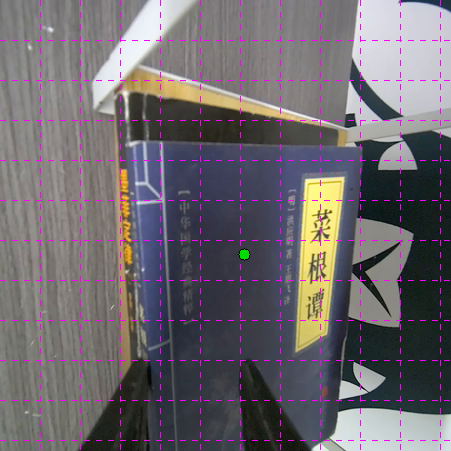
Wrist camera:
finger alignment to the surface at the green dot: 21 mm right, then 28 mm up
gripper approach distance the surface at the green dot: 32 mm
